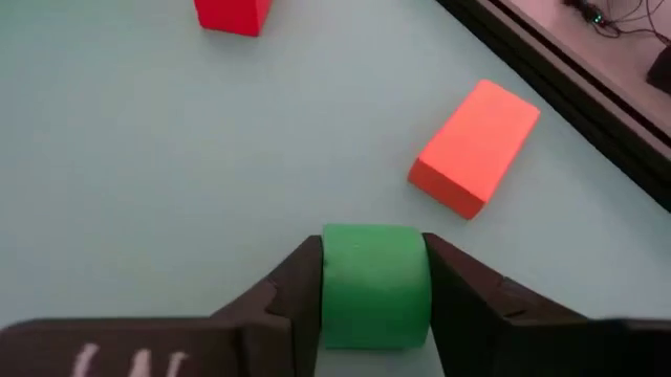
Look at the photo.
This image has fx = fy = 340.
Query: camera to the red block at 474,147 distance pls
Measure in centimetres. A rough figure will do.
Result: about 13 cm
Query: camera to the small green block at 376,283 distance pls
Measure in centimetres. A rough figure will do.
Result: about 9 cm
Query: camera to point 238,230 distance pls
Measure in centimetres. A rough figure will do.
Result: about 12 cm
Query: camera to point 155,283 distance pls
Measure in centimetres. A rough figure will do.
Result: about 10 cm
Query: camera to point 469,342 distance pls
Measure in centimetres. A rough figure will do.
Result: about 7 cm
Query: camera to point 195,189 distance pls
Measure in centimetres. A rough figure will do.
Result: about 12 cm
